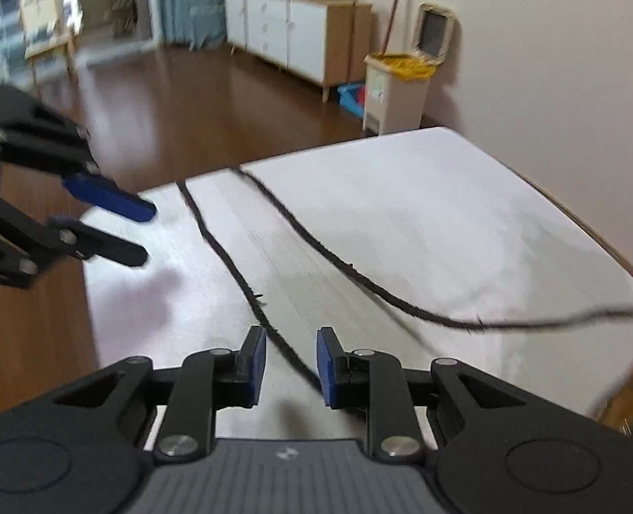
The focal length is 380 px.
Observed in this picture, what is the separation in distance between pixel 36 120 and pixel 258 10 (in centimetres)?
245.7

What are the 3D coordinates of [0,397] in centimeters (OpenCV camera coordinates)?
(-87.7, 40.4, 73.2)

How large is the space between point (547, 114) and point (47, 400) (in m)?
1.767

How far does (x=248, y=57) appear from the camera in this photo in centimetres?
268.3

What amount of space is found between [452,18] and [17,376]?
2.197 meters

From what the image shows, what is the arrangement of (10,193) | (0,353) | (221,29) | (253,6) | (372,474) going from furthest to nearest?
(221,29)
(253,6)
(10,193)
(0,353)
(372,474)

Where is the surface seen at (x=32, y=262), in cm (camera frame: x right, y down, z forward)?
(-13.0, 0.3, 13.9)

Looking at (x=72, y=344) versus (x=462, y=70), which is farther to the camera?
(x=462, y=70)

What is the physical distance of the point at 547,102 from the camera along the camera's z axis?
129.7 cm

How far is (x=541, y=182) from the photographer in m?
1.499

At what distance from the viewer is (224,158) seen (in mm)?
1618

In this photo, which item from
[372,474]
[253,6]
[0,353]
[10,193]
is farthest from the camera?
[253,6]

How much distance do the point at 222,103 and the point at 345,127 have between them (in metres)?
0.747

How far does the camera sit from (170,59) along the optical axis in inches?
104.82

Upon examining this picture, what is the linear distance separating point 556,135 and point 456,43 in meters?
0.636

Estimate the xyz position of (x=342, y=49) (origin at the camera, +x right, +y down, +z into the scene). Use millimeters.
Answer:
(155, -1114, 1828)

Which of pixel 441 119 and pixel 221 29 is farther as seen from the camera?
pixel 221 29

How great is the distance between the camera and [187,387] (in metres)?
0.073

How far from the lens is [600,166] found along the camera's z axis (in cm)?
121.2

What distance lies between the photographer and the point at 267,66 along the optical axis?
2.527 m

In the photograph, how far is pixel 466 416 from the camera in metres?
0.064

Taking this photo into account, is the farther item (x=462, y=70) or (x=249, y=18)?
(x=249, y=18)

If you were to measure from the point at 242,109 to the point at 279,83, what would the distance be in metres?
0.474
